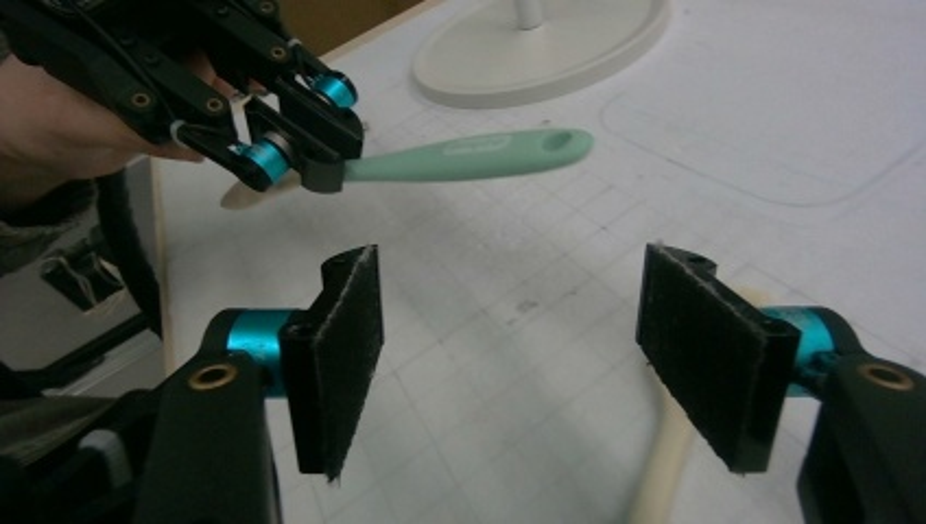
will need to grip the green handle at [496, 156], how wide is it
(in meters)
0.01 meters.
